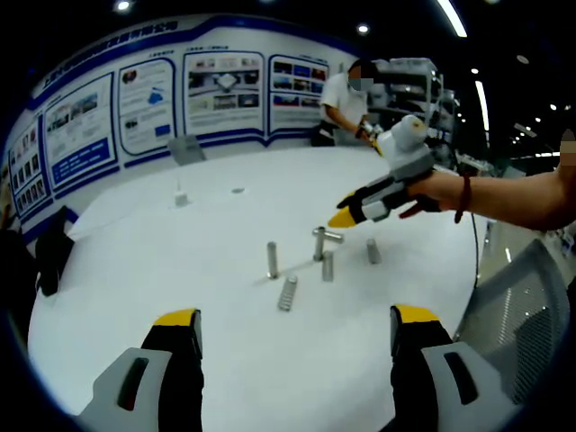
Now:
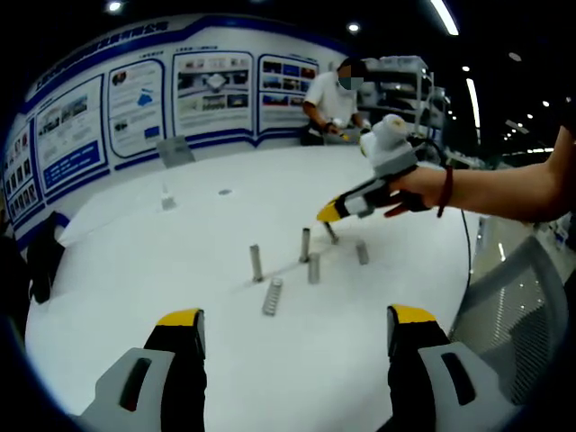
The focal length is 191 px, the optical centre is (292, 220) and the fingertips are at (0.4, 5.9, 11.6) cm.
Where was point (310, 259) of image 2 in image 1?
[324, 257]
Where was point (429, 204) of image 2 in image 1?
[444, 208]
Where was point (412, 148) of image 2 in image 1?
[430, 151]
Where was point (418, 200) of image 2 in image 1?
[435, 205]
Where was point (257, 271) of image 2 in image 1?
[273, 268]
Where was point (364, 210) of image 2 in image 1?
[381, 214]
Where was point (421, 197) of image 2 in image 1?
[438, 203]
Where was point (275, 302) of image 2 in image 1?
[290, 299]
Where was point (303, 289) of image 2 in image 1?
[317, 286]
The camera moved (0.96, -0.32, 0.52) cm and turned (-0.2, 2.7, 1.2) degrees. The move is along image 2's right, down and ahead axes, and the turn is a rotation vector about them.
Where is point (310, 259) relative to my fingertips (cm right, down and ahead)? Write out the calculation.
Same point in image 1: (324, 257)
Lens distortion: small
Without the rotation = (324, 257) rotated by (0.2, -2.7, -1.2) degrees = (316, 255)
Parallax in x = 316 - 310 = 6 px, too small to triangulate
Depth by eye ≈ 29.2 cm
Right of the camera ≈ 2.9 cm
Down from the camera ≈ 6.1 cm
Offset = (right, down, depth) - fingertips = (2.9, 6.1, 29.2) - (0.4, 5.9, 11.6) = (2.5, 0.2, 17.6) cm
Would closing now pinch that exact spot? no
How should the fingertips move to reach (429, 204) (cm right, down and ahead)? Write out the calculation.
Same point in image 1: (444, 208)
Lens distortion: too large to triangulate
Depth by eye ≈ 21.4 cm
Right of the camera ≈ 19.1 cm
Down from the camera ≈ -2.2 cm
Offset = (right, down, depth) - fingertips = (19.1, -2.2, 21.4) - (0.4, 5.9, 11.6) = (18.7, -8.1, 9.8) cm
Would closing now pinch that exact spot? no
